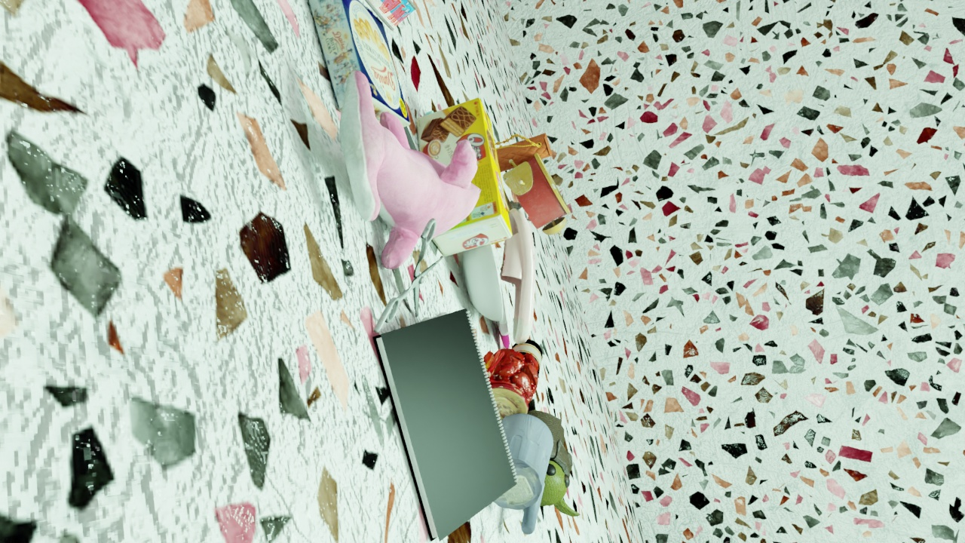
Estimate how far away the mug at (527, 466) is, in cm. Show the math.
Edge pixels: (533, 416), (522, 531)
Physical size ≈ 15.4 cm
Size in the image = sqrt((533 - 522)^2 + (531 - 416)^2) = 116 px
Focal length ≈ 690 px
Distance = focal length * physical size / size in the image = 690 * 15.4 / 116 = 91.6 cm
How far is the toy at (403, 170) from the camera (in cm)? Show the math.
Edge pixels: (357, 71), (395, 268)
Physical size ≈ 21.8 cm
Size in the image = sqrt((395 - 357)^2 + (268 - 71)^2) = 201 px
Distance = focal length * physical size / size in the image = 690 * 21.8 / 201 = 74.8 cm
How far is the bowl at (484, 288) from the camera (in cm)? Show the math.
Edge pixels: (480, 247), (495, 322)
Physical size ≈ 11.8 cm
Size in the image = sqrt((495 - 480)^2 + (322 - 247)^2) = 76 px
Distance = focal length * physical size / size in the image = 690 * 11.8 / 76 = 107.1 cm
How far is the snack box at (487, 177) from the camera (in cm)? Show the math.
Edge pixels: (446, 109), (476, 248)
Physical size ≈ 21.4 cm
Size in the image = sqrt((476 - 446)^2 + (248 - 109)^2) = 142 px
Distance = focal length * physical size / size in the image = 690 * 21.4 / 142 = 104.0 cm
